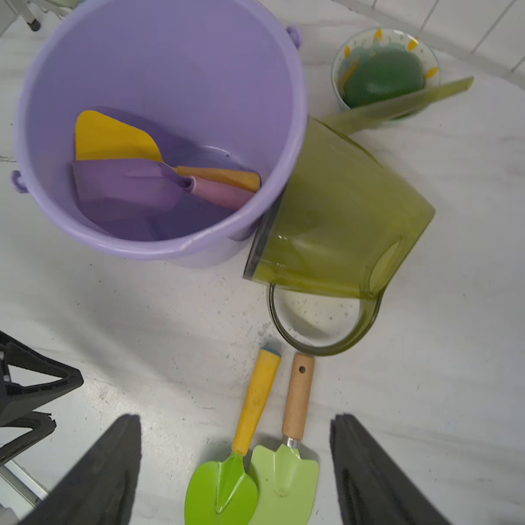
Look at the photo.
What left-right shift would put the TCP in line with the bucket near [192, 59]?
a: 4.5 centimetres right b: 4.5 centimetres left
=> b
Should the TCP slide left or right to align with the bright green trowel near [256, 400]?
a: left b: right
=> b
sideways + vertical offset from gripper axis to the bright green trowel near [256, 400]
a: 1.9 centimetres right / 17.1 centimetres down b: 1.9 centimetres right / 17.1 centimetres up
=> a
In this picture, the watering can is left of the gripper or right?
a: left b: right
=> b
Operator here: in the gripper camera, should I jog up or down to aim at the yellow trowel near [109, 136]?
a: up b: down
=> a
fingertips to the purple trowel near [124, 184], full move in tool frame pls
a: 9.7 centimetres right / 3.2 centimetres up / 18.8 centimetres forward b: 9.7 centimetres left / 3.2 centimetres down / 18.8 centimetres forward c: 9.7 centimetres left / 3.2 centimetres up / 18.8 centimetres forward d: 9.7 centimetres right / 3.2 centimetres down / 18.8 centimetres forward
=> c
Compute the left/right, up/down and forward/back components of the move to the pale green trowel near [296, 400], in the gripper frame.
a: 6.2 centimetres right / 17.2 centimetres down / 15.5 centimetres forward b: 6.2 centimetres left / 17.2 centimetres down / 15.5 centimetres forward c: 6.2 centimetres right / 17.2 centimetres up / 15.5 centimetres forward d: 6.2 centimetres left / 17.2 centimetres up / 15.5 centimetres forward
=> a
